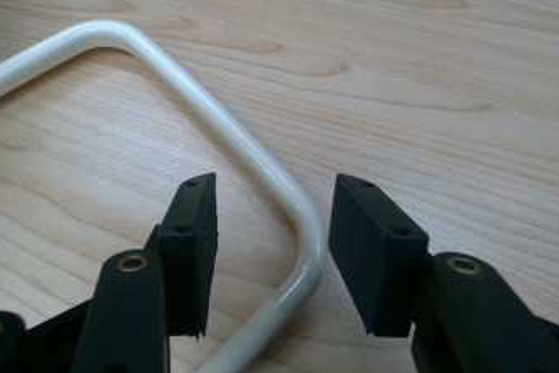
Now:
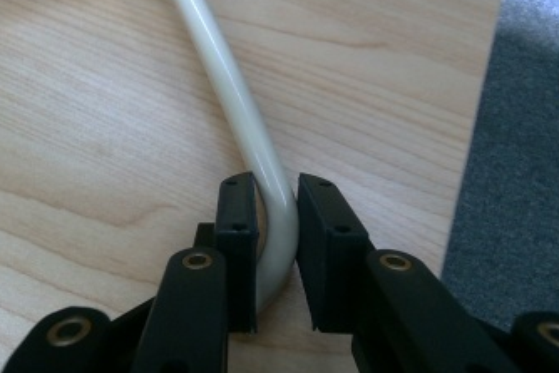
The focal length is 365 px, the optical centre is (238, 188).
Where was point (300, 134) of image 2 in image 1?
[426, 196]
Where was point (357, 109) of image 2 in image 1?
[475, 169]
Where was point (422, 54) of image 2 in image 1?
[528, 113]
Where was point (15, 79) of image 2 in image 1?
[172, 161]
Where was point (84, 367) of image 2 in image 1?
on the gripper
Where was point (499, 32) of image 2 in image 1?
hidden
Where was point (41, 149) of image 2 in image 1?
hidden
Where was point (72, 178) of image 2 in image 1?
[231, 246]
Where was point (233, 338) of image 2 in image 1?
on the gripper
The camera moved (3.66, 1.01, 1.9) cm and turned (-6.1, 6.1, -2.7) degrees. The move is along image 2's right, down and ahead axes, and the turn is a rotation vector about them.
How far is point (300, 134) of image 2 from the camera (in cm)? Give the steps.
Match in image 1: (426, 196)
Lens distortion: small
Corrected for the turn = (426, 196) rotated by (6.1, -6.1, 2.7) degrees = (380, 165)
Shift in x = 380 − 300 = 80 px
Pixels from centre = 380 − 238 = 142 px
Depth = (focal length × move right − pixels from centre × move ahead) / shift = (365 × 3.66 − 142 × 1.9) / 80 = (1335.9 − 269.8) / 80 = 1066.1 / 80 = 13.3 cm
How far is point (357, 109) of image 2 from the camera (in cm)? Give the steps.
Match in image 1: (475, 169)
Lens distortion: small
Corrected for the turn = (475, 169) rotated by (6.1, -6.1, 2.7) degrees = (426, 142)
Shift in x = 426 − 357 = 69 px
Pixels from centre = 426 − 238 = 188 px
Depth = (focal length × move right − pixels from centre × move ahead) / shift = (365 × 3.66 − 188 × 1.9) / 69 = (1335.9 − 357.2) / 69 = 978.7 / 69 = 14.2 cm
